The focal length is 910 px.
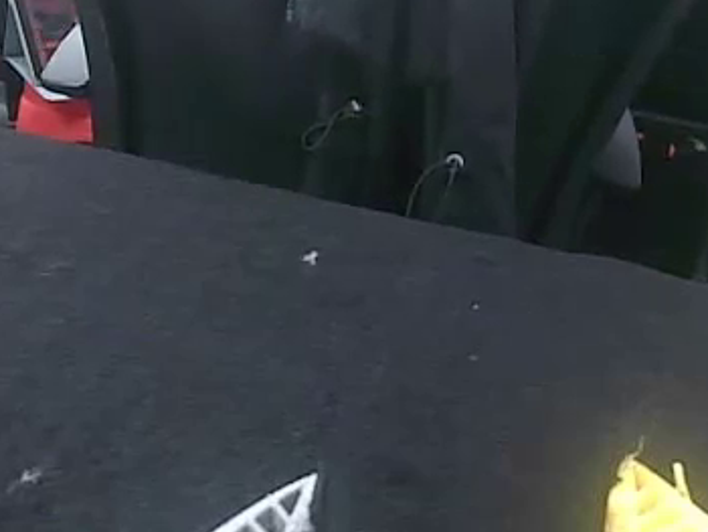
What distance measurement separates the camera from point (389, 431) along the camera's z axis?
37.3 centimetres

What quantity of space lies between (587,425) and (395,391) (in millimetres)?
86

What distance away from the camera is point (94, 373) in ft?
1.282

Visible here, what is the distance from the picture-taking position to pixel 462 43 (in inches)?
25.34

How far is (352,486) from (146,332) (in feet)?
0.452

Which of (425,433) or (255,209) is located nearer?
(425,433)

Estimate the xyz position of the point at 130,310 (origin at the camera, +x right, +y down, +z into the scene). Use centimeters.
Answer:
(-10.4, 2.1, 44.2)

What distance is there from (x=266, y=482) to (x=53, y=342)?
131 millimetres

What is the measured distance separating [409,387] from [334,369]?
3.5cm

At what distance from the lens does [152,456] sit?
342 millimetres

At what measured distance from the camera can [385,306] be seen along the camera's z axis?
47.0 cm

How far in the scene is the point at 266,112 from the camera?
0.716 metres

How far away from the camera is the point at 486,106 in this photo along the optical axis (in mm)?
666

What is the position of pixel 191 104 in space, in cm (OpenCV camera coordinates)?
(-12.3, -12.3, 73.0)

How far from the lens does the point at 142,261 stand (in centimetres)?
49.2

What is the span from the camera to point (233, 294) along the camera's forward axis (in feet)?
1.532

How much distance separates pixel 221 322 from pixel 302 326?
0.124 ft

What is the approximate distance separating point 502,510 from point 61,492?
157mm

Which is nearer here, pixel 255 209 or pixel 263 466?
pixel 263 466

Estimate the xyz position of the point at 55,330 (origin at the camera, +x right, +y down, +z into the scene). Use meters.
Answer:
(-0.132, 0.030, 0.422)
